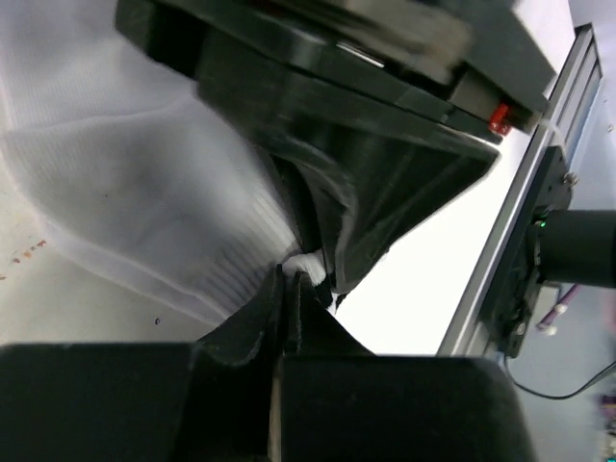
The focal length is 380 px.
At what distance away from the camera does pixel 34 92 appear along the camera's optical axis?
105 millimetres

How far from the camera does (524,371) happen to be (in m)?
0.35

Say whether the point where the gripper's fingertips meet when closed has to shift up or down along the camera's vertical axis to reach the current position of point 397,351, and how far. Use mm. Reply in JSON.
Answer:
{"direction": "down", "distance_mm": 52}

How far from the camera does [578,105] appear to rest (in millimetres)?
419

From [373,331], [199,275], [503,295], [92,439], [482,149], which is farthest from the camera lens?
[503,295]

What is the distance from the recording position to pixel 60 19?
0.352 feet

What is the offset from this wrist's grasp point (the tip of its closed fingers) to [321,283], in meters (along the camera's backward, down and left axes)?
(-0.007, 0.003, -0.012)

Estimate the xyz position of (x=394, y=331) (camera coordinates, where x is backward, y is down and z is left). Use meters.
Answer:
(-0.220, 0.057, -0.051)

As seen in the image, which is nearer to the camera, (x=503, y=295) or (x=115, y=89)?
(x=115, y=89)

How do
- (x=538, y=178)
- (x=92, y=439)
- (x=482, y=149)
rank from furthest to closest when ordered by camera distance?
(x=538, y=178) → (x=482, y=149) → (x=92, y=439)

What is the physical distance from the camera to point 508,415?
3.1 centimetres

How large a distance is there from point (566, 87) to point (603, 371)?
1.422ft

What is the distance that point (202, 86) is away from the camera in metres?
0.06

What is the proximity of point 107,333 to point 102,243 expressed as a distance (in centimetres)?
3.0

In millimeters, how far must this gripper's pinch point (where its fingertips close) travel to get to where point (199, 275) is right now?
35

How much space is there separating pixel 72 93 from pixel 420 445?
5.00 inches

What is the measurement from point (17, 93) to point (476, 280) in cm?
28.6

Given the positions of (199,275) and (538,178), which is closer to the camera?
(199,275)

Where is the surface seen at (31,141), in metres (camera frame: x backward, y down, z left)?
(-0.102, -0.025, 0.075)

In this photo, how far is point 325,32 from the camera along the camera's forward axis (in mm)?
52

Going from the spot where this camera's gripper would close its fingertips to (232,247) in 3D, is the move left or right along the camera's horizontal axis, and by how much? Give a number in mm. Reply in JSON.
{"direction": "left", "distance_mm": 22}

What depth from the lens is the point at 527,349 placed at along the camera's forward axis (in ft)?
1.17

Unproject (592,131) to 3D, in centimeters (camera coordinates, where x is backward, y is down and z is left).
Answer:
(-45.5, -12.5, -35.0)

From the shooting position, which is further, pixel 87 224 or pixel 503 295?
pixel 503 295

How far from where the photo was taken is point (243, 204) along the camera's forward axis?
5.59 inches

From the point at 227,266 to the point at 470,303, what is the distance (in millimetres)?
207

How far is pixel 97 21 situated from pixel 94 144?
0.04m
